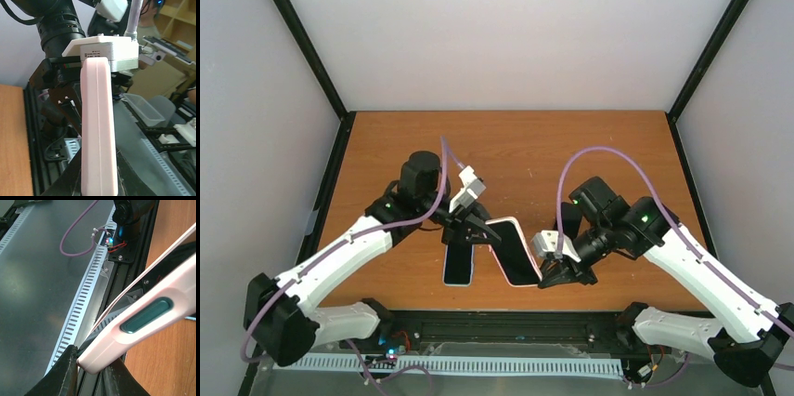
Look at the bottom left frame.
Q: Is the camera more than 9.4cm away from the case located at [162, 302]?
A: No.
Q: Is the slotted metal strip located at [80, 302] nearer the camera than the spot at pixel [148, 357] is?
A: No.
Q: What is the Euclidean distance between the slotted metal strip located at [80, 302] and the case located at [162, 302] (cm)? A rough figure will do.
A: 36cm.
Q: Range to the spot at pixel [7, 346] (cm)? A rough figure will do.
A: 38cm.
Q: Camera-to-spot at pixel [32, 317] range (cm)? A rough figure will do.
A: 41cm.
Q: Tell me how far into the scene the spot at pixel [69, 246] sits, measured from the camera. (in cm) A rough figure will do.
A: 51cm.
